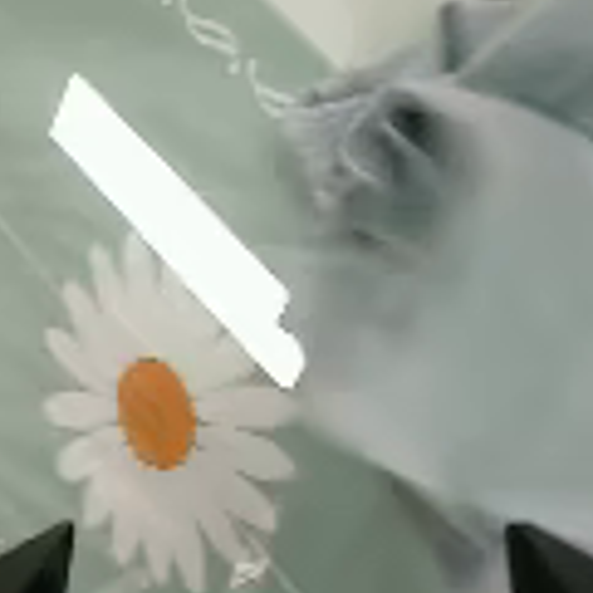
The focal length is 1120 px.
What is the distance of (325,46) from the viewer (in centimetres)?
32.2

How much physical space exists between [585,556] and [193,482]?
0.23 metres

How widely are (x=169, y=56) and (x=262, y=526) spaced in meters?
0.16

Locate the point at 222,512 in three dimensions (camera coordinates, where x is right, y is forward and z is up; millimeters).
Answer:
(-25, 385, -75)

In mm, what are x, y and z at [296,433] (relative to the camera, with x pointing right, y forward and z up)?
(0, 355, -44)

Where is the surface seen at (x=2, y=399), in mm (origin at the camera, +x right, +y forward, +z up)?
(-122, 464, -43)

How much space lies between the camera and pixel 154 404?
40.0 cm

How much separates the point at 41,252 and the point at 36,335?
35mm

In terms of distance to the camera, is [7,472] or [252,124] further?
[7,472]

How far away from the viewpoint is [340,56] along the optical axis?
31.9 centimetres

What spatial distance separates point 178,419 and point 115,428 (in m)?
0.04

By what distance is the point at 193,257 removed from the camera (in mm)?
373

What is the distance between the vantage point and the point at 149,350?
396 mm

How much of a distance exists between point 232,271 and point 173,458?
78mm

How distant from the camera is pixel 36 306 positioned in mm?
435

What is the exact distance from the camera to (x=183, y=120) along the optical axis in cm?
36.4

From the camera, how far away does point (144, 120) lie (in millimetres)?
376

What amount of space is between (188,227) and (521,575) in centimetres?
21.2

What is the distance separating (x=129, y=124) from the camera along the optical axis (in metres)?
0.38
